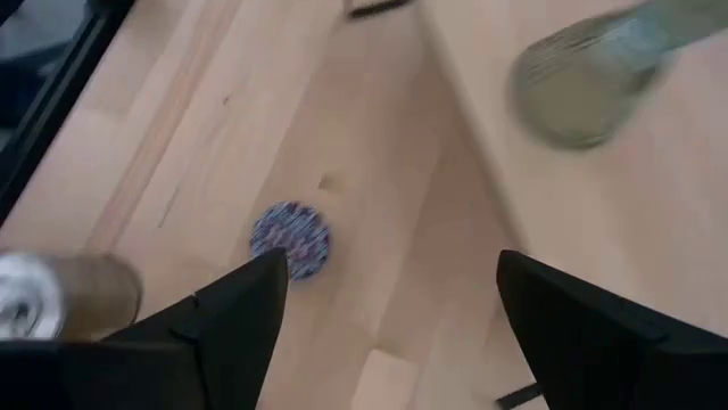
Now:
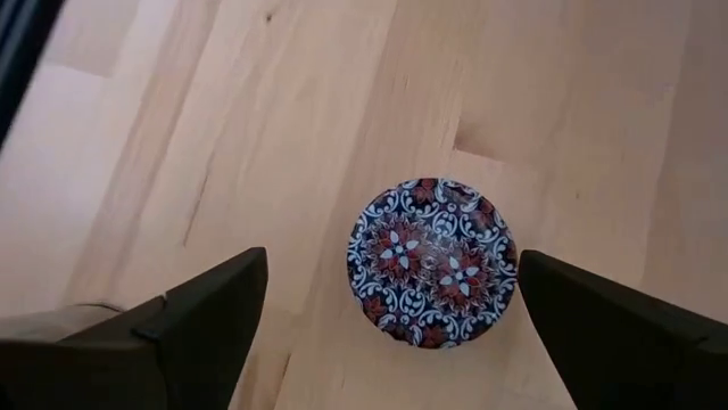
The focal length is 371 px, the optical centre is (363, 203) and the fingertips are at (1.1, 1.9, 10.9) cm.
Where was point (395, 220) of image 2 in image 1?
[275, 220]
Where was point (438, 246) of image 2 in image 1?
[294, 233]
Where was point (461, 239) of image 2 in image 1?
[305, 231]
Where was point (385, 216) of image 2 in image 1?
[271, 218]
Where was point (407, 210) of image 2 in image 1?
[282, 216]
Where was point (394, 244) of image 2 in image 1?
[273, 231]
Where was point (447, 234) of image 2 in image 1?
[299, 228]
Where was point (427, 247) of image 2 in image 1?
[289, 233]
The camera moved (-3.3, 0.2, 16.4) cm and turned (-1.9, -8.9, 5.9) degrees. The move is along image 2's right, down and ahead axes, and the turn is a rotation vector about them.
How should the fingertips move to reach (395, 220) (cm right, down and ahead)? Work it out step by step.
Match in image 1: (275, 220)
Lens distortion: small
With the camera's turn undone = (275, 220) rotated by (1.9, 8.9, -5.9) degrees = (336, 213)
Disparity in x = 336 - 395 = -59 px
Pixels from centre = 336 - 363 = -27 px
Depth = (focal length * move right - pixels from centre * move ahead) / disparity = (371 * (-3.3) - (-27) * 16.4) / (-59) = (-1224.3 - (-442.8)) / (-59) = -781.5 / (-59) = 13.2 cm
Right of the camera = (x - centre x) * depth / focal length = (395 - 363) * 13.2 / 371 = 1.1 cm
Down from the camera = (y - centre y) * depth / focal length = (220 - 203) * 13.2 / 371 = 0.6 cm
From the fingertips = (right, down, depth) - fingertips = (1.1, 0.6, 13.2) - (1.1, 1.9, 10.9) = (0.0, -1.3, 2.3) cm
Would closing now pinch that exact spot? no
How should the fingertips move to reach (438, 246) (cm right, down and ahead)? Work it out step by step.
Match in image 1: (294, 233)
Lens distortion: small
With the camera's turn undone = (294, 233) rotated by (1.9, 8.9, -5.9) degrees = (355, 224)
Disparity in x = 355 - 438 = -83 px
Pixels from centre = 355 - 363 = -8 px
Depth = (focal length * move right - pixels from centre * move ahead) / disparity = (371 * (-3.3) - (-8) * 16.4) / (-83) = (-1224.3 - (-131.2)) / (-83) = -1093.1 / (-83) = 13.2 cm
Right of the camera = (x - centre x) * depth / focal length = (438 - 363) * 13.2 / 371 = 2.7 cm
Down from the camera = (y - centre y) * depth / focal length = (246 - 203) * 13.2 / 371 = 1.5 cm
From the fingertips = (right, down, depth) - fingertips = (2.7, 1.5, 13.2) - (1.1, 1.9, 10.9) = (1.6, -0.4, 2.3) cm
Would closing now pinch that exact spot? no
